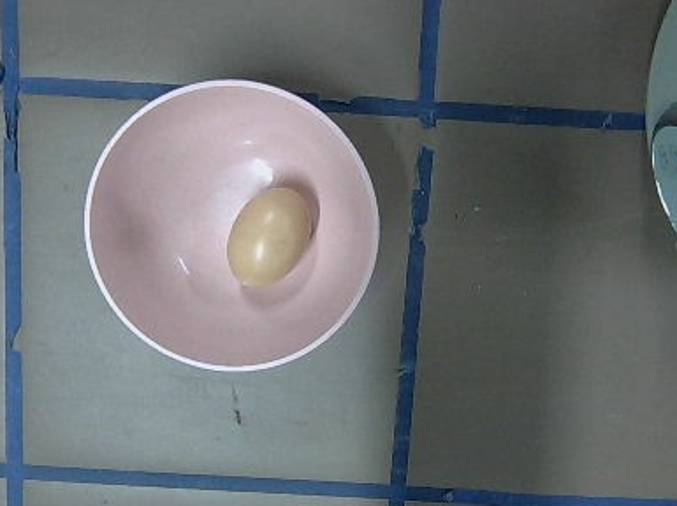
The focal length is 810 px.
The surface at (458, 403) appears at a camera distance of 50 centimetres.
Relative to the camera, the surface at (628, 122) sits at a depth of 47 centimetres.
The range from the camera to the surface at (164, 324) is 44 centimetres.
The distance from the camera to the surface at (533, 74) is 46 centimetres.
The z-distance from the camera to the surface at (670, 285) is 48 centimetres.
